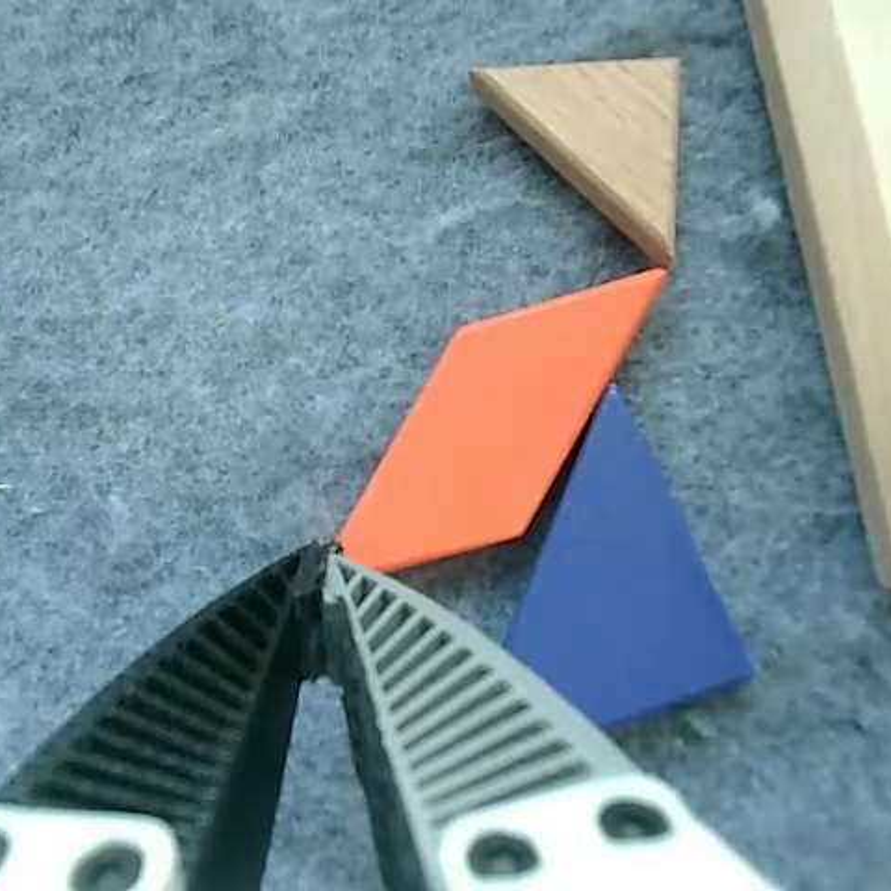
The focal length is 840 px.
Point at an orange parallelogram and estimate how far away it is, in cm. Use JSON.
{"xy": [464, 474], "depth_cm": 13.1}
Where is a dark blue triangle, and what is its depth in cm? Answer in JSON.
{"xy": [620, 622], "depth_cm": 12.4}
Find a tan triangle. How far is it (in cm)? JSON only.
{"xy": [600, 119], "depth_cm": 13.7}
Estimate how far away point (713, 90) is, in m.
0.14
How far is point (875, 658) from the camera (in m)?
0.12
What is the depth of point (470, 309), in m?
0.15
